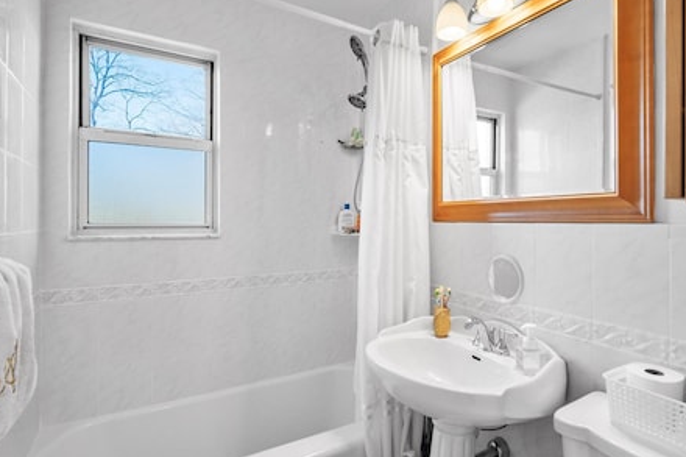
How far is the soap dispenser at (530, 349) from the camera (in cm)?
119.8
